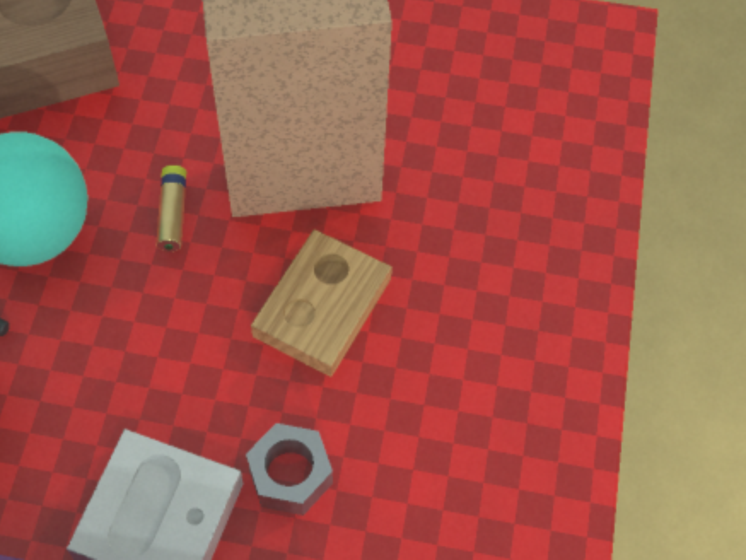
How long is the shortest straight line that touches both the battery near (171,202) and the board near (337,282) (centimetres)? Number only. 6
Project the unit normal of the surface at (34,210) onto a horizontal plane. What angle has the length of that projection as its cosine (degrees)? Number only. 41
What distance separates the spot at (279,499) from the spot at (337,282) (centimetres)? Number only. 13
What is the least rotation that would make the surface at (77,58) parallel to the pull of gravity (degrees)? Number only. 0
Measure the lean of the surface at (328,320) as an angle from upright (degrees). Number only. 90
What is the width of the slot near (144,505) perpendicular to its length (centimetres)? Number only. 2
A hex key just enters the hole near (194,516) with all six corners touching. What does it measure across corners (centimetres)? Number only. 1
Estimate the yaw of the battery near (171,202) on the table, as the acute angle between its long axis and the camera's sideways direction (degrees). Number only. 89
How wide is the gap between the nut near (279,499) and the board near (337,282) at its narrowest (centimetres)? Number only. 4
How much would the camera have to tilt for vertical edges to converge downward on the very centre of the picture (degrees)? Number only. 28
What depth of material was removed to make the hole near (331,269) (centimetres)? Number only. 1
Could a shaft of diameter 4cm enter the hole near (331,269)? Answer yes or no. No
